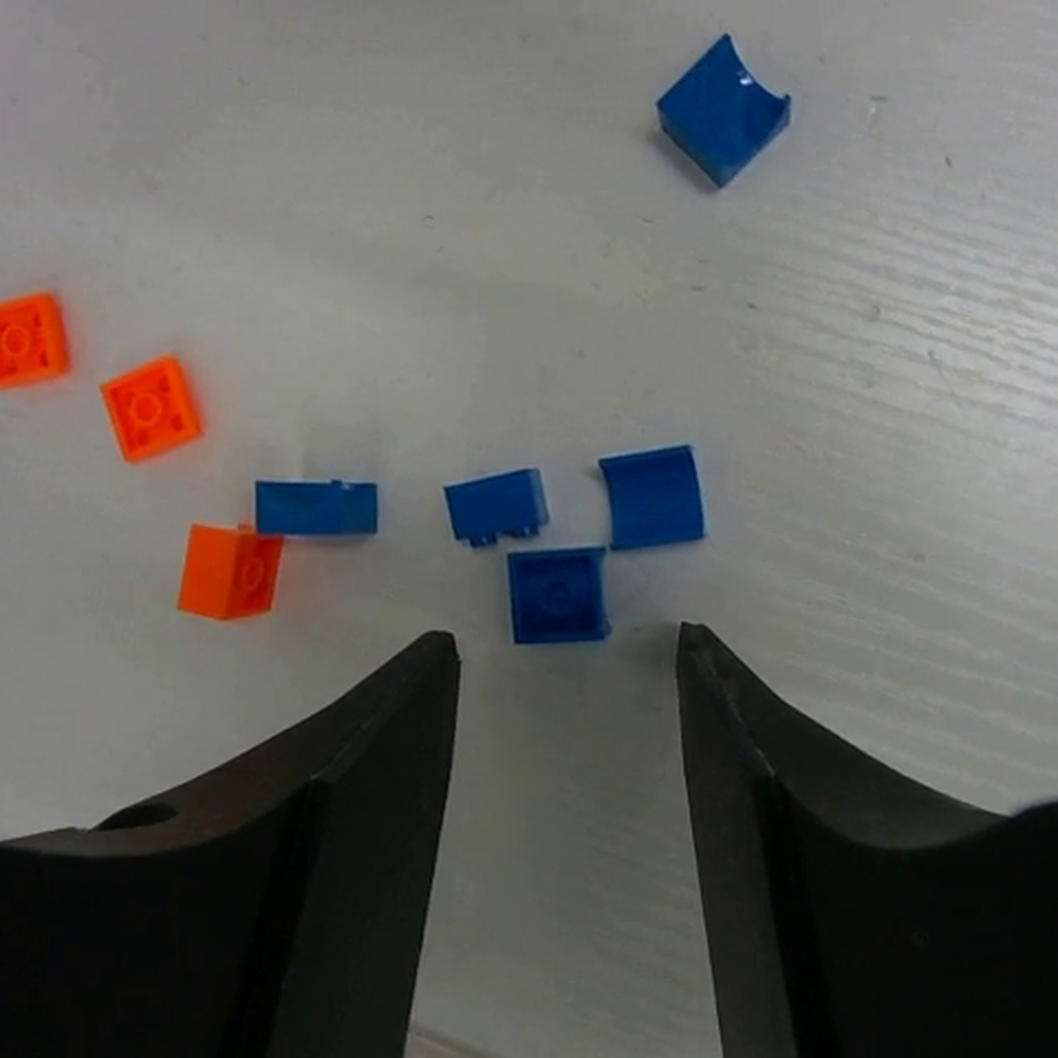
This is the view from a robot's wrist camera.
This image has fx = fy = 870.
[request] A graduated filter darkens the photo progressively toward its bottom edge. Which of the blue lego located at 721,120 or the orange lego located at 155,417 gets darkened more?
[reply] the orange lego
[request] If the image centre were the origin and the x-axis pointed right, would the small orange brick located at 232,563's x value be positive or negative?
[reply] negative
[request] If I'm facing the camera, should I look to my right or left of the blue lego located at 721,120 to find the small orange brick located at 232,563?
[reply] right
[request] If the gripper ignored the item closer to the image's top edge, which of the orange lego located at 155,417 or the blue lego located at 721,120 would it pick?
[reply] the orange lego
[request] To shift a digital zoom from framing the orange lego located at 155,417 to framing the blue lego located at 721,120, which horizontal direction must the view pan in the image, right or left?
[reply] right
